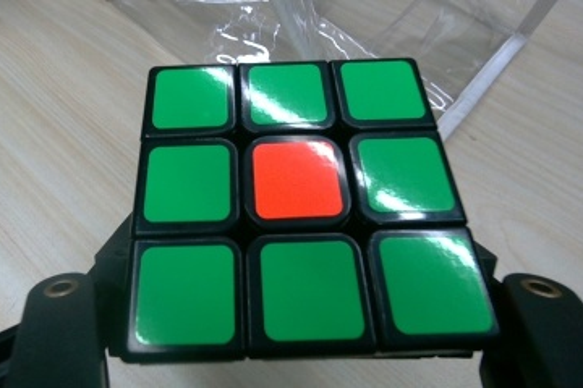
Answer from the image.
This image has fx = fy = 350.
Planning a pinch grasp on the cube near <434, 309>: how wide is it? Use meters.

Roughly 0.019 m

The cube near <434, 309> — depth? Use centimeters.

Roughly 6.0 cm

